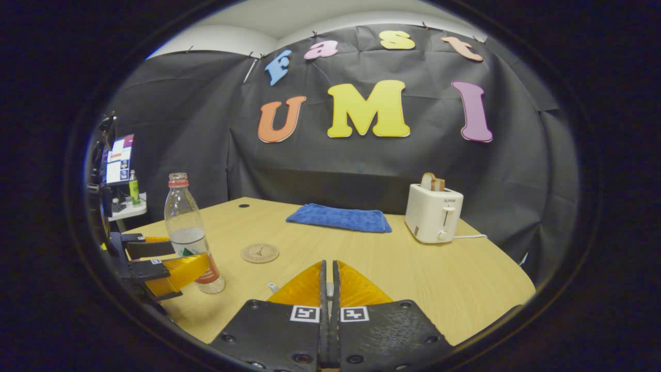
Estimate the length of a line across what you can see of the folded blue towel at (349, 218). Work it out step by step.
Physical size ~ 35.7 cm
Opposite edges: (293, 213), (387, 222)
Apparent size = sqrt((387 - 293)**2 + (222 - 213)**2) = 94 px
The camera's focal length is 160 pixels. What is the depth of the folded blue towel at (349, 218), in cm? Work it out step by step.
Depth = focal length * physical size / apparent size = 160 * 35.7 / 94 = 60.8 cm
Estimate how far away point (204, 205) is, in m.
0.86
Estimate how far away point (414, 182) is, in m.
0.58
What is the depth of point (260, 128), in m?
0.86
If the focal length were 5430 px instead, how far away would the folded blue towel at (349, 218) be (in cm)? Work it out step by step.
Depth = focal length * physical size / apparent size = 5430 * 35.7 / 94 = 2062.2 cm
